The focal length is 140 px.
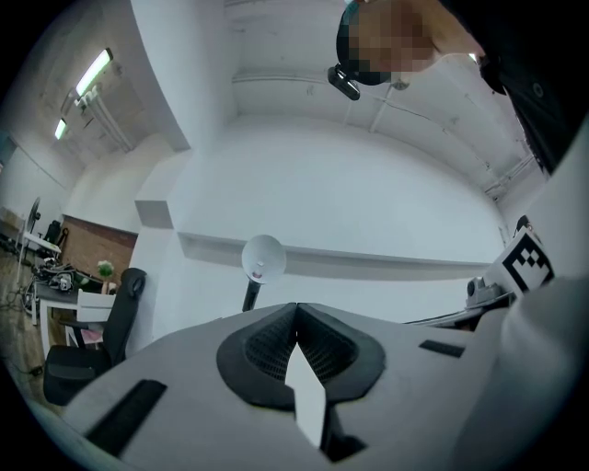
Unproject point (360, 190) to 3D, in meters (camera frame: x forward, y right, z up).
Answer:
(0.990, 0.502, 0.337)

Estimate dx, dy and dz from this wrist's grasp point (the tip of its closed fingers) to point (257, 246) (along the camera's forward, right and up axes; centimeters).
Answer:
(32.6, -13.1, 1.5)

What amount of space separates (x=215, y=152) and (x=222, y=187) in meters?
0.49

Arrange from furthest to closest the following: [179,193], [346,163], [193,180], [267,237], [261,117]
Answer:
1. [261,117]
2. [346,163]
3. [193,180]
4. [179,193]
5. [267,237]

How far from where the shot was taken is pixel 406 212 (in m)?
0.96

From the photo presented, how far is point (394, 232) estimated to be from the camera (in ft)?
2.88

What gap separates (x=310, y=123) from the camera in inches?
52.22

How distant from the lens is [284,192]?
0.94 m

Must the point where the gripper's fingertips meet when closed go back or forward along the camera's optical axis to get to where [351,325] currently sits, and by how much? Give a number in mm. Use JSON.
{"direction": "back", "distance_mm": 39}

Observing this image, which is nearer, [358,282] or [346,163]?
[358,282]

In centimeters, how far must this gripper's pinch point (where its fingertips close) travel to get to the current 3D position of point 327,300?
84.5

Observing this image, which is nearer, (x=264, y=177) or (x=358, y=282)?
(x=358, y=282)

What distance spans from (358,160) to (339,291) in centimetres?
113.6

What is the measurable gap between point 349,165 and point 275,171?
2.097 ft

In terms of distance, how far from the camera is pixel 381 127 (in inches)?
51.81

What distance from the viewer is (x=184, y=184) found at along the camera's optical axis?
0.81 m

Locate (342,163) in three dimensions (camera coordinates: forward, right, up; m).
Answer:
(1.093, 0.412, 0.618)

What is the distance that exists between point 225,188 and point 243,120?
110.1 centimetres

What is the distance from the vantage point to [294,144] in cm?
114.8

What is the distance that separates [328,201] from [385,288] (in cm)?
76.3

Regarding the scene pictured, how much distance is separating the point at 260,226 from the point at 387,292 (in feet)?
3.30

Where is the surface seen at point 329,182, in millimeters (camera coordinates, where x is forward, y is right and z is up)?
(997, 254, 392)

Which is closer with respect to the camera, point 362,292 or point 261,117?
point 362,292

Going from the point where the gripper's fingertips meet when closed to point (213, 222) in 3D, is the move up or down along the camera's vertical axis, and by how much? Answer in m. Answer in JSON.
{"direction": "up", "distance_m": 0.133}

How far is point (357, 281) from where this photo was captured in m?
0.89

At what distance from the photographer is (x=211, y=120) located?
3.189 feet

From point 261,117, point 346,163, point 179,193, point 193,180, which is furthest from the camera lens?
point 261,117
